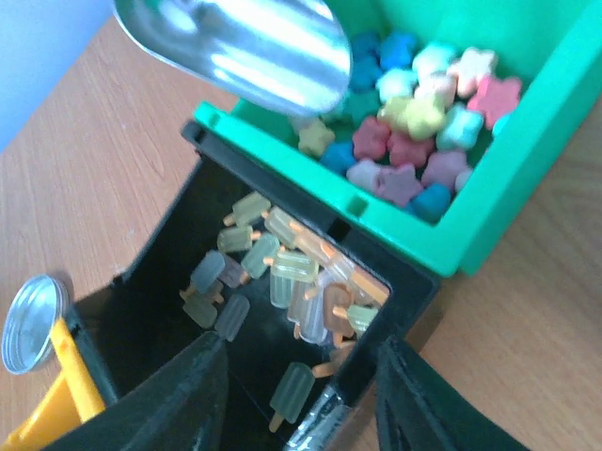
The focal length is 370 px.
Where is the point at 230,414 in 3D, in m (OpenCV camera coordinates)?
(-0.037, 0.100, 0.192)

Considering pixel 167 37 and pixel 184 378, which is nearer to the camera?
pixel 184 378

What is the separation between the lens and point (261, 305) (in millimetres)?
216

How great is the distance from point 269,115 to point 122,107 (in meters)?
0.25

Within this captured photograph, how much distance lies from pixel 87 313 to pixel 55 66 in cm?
51.6

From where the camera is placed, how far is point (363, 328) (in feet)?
0.54

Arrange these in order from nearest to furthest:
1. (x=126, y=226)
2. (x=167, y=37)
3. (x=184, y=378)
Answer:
(x=184, y=378), (x=167, y=37), (x=126, y=226)

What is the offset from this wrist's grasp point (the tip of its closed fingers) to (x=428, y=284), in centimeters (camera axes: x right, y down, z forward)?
(3.4, -1.7, 0.6)

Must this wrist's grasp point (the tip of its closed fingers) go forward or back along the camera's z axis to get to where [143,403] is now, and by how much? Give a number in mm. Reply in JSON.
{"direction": "back", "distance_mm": 38}

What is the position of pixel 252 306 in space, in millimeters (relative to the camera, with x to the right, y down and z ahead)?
(-29, 49, 219)

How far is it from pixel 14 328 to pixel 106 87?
0.27 meters

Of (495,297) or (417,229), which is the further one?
(495,297)

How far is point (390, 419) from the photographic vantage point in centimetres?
8.1

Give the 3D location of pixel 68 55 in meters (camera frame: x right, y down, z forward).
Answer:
(-0.342, -0.248, 0.533)

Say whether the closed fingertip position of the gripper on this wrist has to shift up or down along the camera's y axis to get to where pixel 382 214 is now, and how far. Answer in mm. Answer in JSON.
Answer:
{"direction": "up", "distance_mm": 37}

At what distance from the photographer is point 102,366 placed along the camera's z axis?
0.16 meters

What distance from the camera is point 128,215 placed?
32.2 cm

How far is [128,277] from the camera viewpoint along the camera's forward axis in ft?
0.72

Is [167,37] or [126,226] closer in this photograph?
[167,37]

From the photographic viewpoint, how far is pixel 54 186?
41.5 centimetres

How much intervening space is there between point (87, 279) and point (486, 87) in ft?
1.10

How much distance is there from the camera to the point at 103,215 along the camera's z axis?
0.34 metres

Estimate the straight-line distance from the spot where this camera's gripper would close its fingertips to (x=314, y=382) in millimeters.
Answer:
99

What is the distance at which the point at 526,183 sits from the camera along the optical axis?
0.493 feet

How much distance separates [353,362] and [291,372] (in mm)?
98

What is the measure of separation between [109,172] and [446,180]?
32.1 centimetres

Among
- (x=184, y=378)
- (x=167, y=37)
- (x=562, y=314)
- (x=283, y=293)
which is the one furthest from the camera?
(x=283, y=293)
